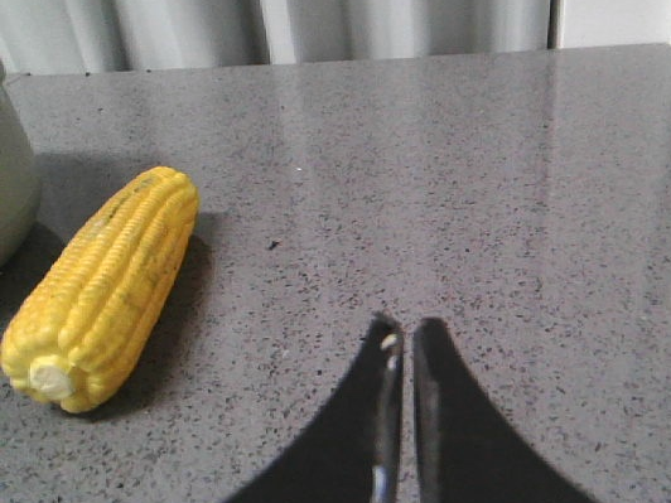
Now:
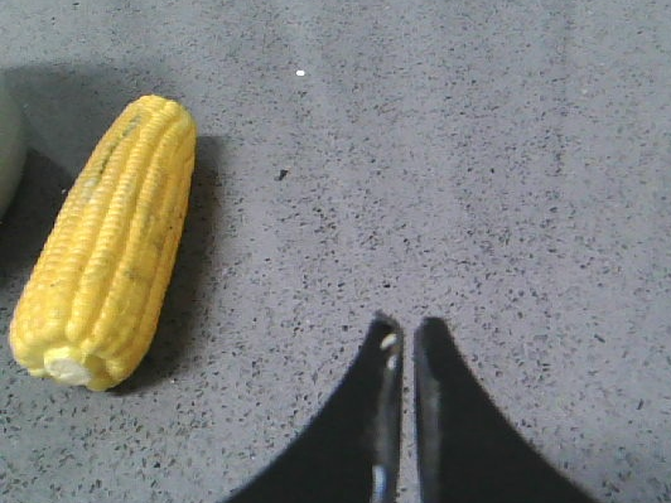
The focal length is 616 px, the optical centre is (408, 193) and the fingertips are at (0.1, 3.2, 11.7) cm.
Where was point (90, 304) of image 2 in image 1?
[85, 315]
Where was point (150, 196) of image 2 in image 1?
[152, 239]
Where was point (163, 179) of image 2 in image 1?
[165, 230]
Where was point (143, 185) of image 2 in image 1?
[147, 230]
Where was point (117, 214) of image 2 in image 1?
[121, 249]
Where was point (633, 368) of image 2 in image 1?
[592, 416]
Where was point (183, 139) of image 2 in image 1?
[187, 204]
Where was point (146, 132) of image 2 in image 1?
[156, 191]
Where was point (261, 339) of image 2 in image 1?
[237, 379]
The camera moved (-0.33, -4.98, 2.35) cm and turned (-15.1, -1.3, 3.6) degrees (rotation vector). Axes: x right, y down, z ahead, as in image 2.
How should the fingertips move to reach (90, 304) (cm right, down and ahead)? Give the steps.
Match in image 1: (85, 315)
Lens distortion: small
With the camera's turn undone = (85, 315) rotated by (15.1, 1.3, -3.6) degrees = (112, 170)
Parallax in y = 170 - 304 = -134 px
Pixels from centre = 170 - 193 = -23 px
Depth = (focal length * move down - pixels from centre * move ahead) / parallax = (616 * (-4.98) - (-23) * 2.35) / (-134) = (-3067.68 - (-54.05)) / (-134) = -3013.63 / (-134) = 22.5 cm
Right of the camera = (x - centre x) * depth / focal length = (90 - 408) * 22.5 / 616 = -11.6 cm
Down from the camera = (y - centre y) * depth / focal length = (304 - 193) * 22.5 / 616 = 4.1 cm
From the fingertips = (right, down, depth) - fingertips = (-11.6, 4.1, 22.5) - (0.1, 3.2, 11.7) = (-11.7, 0.9, 10.8) cm
Between the fingers? no
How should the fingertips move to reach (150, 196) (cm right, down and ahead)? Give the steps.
Match in image 1: (152, 239)
Lens distortion: small
With the camera's turn undone = (152, 239) rotated by (15.1, 1.3, -3.6) degrees = (164, 91)
Parallax in y = 91 - 196 = -105 px
Pixels from centre = 91 - 193 = -102 px
Depth = (focal length * move down - pixels from centre * move ahead) / parallax = (616 * (-4.98) - (-102) * 2.35) / (-105) = (-3067.68 - (-239.7)) / (-105) = -2827.98 / (-105) = 26.9 cm
Right of the camera = (x - centre x) * depth / focal length = (150 - 408) * 26.9 / 616 = -11.3 cm
Down from the camera = (y - centre y) * depth / focal length = (196 - 193) * 26.9 / 616 = 0.1 cm
From the fingertips = (right, down, depth) - fingertips = (-11.3, 0.1, 26.9) - (0.1, 3.2, 11.7) = (-11.4, -3.1, 15.2) cm
Between the fingers? no
